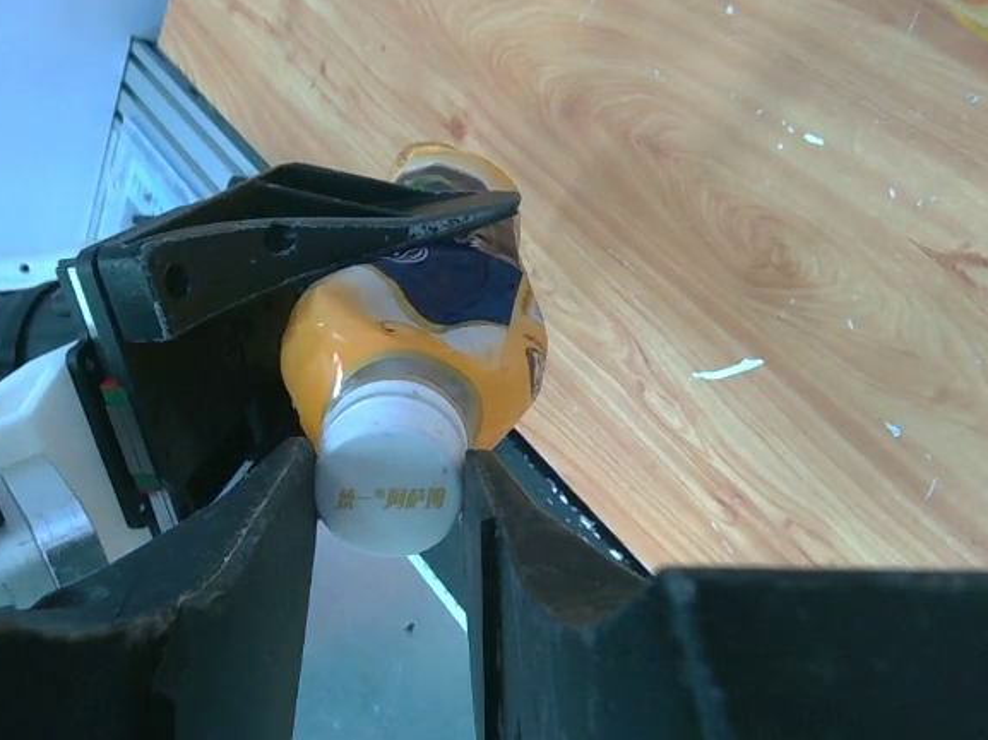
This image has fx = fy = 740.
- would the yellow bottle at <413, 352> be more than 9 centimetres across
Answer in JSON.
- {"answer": false}
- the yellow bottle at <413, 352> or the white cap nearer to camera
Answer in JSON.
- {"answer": "white cap"}
